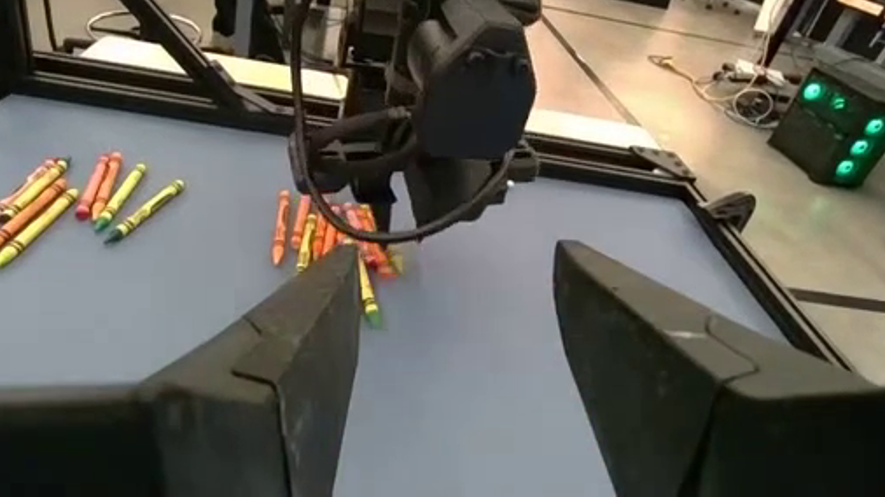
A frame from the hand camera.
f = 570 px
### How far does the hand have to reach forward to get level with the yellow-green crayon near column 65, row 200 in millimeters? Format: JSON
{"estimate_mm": 301}

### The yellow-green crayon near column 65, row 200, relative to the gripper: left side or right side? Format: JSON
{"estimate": "left"}

